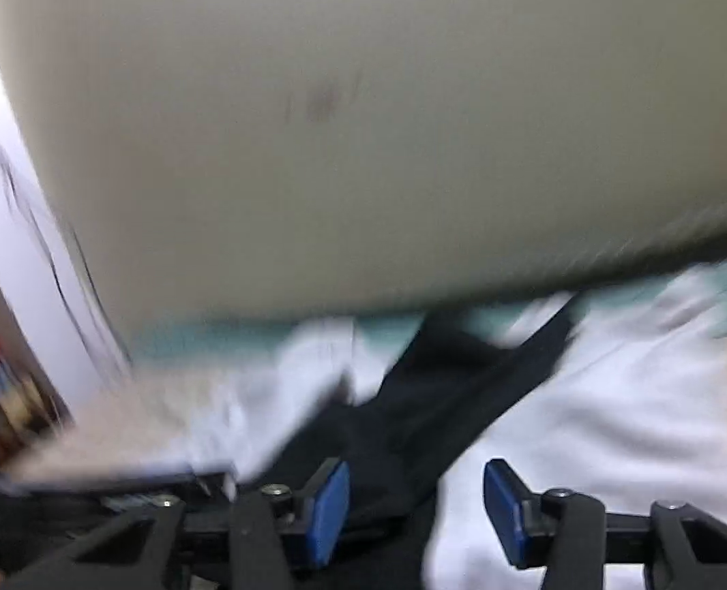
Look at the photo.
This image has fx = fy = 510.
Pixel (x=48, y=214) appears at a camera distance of 73.5 cm.
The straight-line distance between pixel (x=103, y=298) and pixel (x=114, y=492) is 68.7 cm.
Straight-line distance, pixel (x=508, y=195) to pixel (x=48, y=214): 73.2 cm.
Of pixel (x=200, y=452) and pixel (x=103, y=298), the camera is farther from pixel (x=103, y=298).
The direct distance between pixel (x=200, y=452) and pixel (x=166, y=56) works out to 44.1 cm.
